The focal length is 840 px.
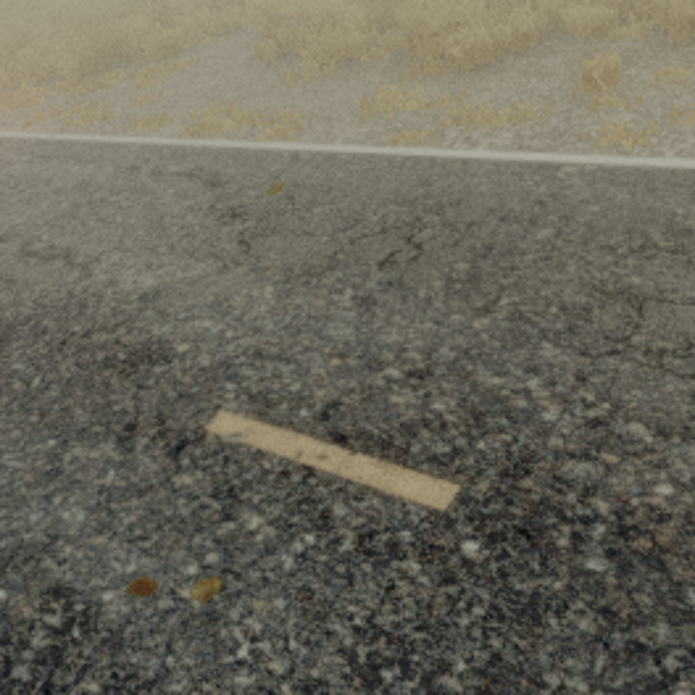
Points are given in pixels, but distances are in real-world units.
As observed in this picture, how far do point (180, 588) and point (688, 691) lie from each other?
2.09 metres

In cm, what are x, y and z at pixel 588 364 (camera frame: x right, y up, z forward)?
(122, -8, 472)

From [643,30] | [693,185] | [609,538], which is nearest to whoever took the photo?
[609,538]

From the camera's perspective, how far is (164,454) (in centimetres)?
471

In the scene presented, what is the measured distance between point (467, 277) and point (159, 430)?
7.26 feet

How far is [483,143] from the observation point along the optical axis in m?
7.66

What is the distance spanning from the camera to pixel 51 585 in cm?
409

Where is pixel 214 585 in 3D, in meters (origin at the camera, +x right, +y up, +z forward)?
(-0.64, -1.10, 3.90)

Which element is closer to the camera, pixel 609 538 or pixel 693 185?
pixel 609 538

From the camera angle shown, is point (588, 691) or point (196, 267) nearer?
point (588, 691)

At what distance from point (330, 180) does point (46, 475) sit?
3.74 metres

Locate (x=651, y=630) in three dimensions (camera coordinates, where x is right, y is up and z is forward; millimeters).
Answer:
(1102, -1051, 3445)

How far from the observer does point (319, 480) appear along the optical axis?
14.3 ft

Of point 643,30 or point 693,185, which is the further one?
point 643,30

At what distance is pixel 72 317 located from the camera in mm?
6148

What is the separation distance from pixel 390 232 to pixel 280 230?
3.04 feet

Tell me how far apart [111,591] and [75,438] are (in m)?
1.26

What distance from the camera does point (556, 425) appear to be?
4392 millimetres

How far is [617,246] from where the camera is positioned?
563 centimetres

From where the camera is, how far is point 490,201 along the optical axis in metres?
6.45

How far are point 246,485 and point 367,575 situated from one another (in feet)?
2.88

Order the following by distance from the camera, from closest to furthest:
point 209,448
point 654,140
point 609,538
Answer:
point 609,538, point 209,448, point 654,140

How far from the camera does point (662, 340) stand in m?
4.78
